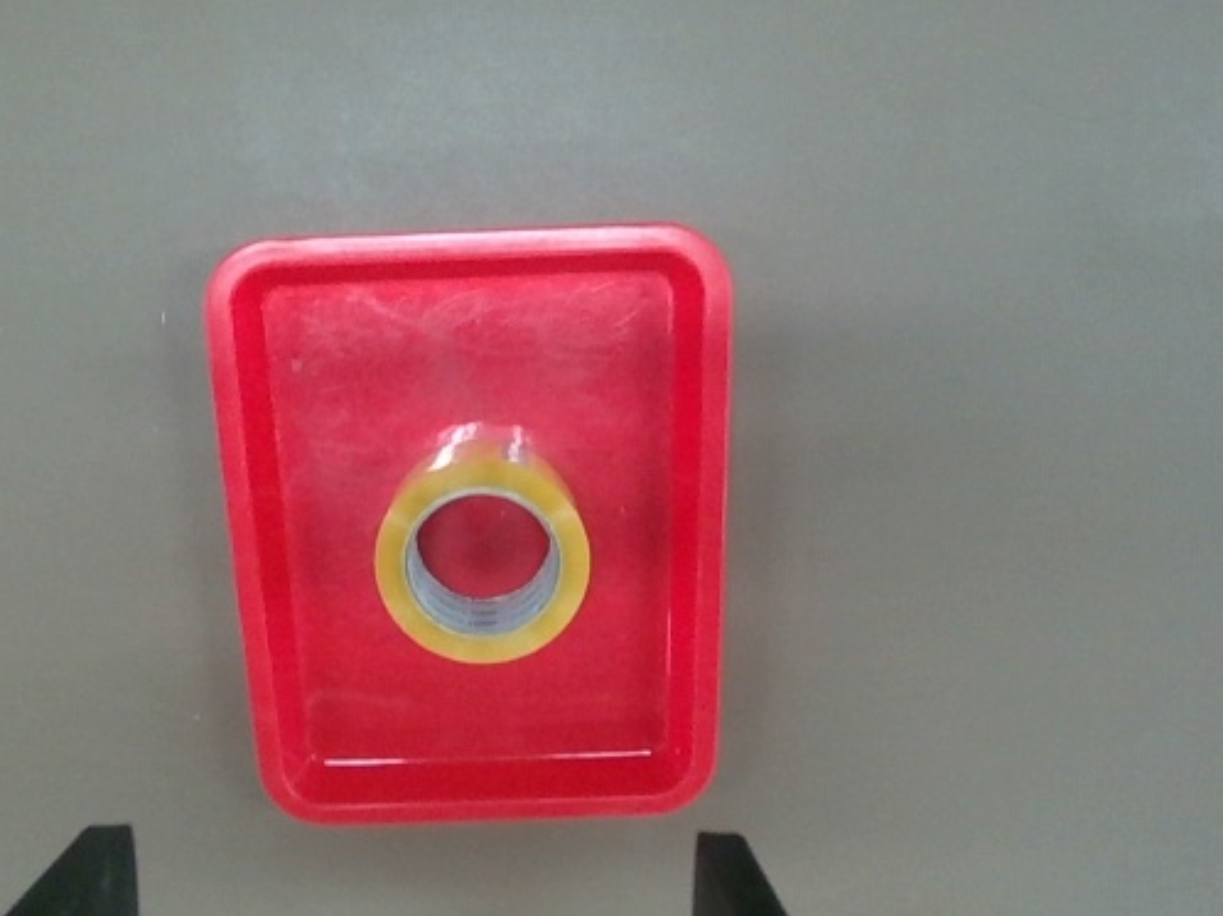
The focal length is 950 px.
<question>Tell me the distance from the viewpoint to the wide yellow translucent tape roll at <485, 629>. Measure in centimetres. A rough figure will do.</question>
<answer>52 centimetres</answer>
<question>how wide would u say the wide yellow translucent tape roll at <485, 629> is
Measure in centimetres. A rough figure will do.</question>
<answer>12 centimetres</answer>
